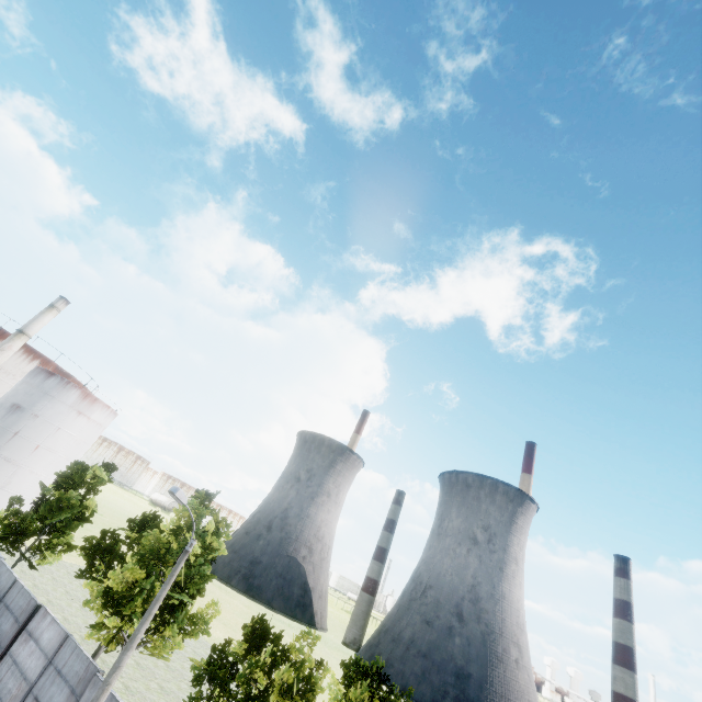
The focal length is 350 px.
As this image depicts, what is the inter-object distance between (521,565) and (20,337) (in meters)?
99.6

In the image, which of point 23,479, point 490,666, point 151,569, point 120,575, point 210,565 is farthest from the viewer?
point 490,666

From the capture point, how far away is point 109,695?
12.7 meters

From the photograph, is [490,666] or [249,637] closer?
[249,637]

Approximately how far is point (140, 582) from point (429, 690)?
67232mm

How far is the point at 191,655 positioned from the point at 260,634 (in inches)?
982

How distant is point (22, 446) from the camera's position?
45.4m

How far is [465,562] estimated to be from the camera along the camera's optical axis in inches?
2955

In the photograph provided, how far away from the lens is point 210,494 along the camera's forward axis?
67.3ft

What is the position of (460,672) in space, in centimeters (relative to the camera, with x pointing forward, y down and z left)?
(6094, 5589, -1895)

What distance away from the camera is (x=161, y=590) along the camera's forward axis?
1351 centimetres

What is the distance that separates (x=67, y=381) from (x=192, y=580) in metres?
46.4

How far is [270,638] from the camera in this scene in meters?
16.0

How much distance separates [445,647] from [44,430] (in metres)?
74.8

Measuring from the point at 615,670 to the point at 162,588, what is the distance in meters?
91.1

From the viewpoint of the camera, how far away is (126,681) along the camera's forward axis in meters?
22.5

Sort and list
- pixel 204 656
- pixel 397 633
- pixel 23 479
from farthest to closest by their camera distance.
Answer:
pixel 397 633, pixel 23 479, pixel 204 656

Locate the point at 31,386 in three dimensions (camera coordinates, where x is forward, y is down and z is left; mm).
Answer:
(48375, 4913, 44067)

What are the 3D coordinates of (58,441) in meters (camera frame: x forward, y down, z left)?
(48.19, 12.42, 40.13)

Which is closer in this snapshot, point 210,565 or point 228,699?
point 228,699

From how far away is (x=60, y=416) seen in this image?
48438 mm

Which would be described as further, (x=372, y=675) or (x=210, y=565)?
(x=210, y=565)

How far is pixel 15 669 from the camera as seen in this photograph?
15.0 m
